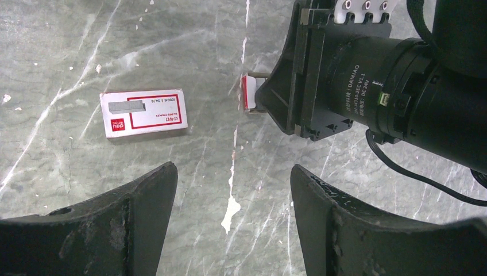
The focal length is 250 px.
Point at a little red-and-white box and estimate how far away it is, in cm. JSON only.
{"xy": [139, 112], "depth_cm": 21.2}
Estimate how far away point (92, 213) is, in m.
0.075
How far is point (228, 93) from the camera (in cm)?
26.8
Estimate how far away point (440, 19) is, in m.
0.096
